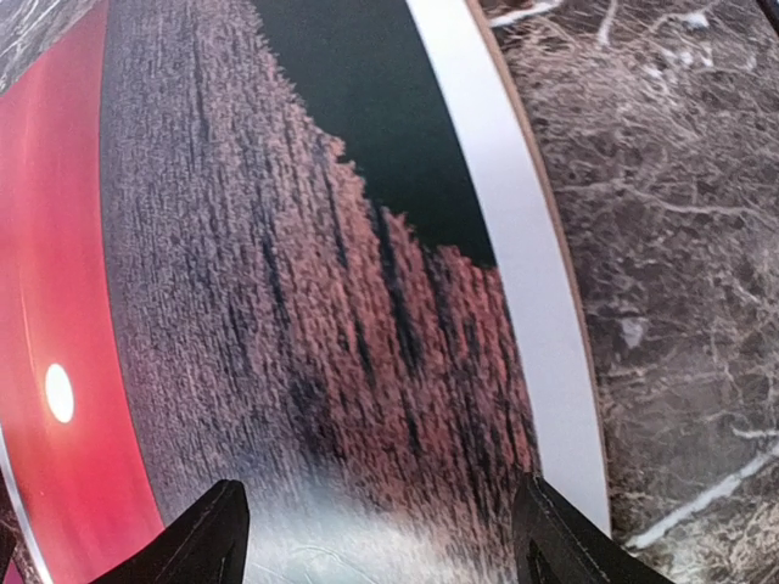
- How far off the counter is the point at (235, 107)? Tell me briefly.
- It's 0.0 inches up.
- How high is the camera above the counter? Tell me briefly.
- The camera is at 4.1 inches.
